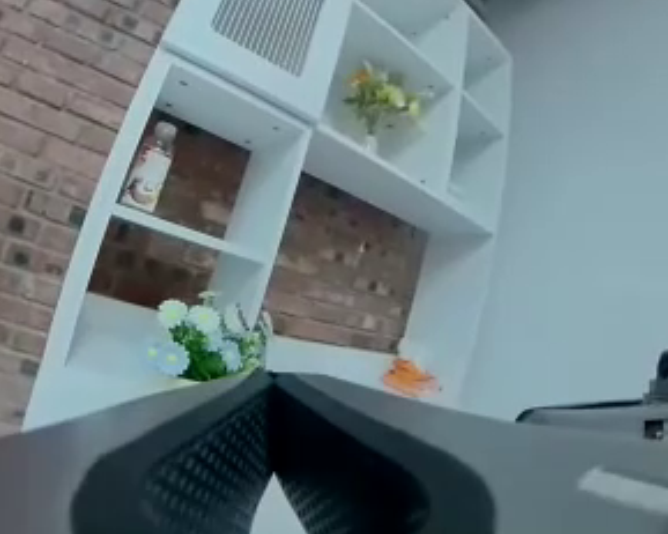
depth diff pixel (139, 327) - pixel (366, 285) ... -20 inches
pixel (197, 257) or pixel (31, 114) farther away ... Pixel (197, 257)
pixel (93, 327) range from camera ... 23 inches
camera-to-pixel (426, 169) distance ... 35 inches
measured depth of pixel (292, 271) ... 39 inches
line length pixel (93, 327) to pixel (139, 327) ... 4 inches
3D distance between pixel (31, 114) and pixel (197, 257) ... 20 inches
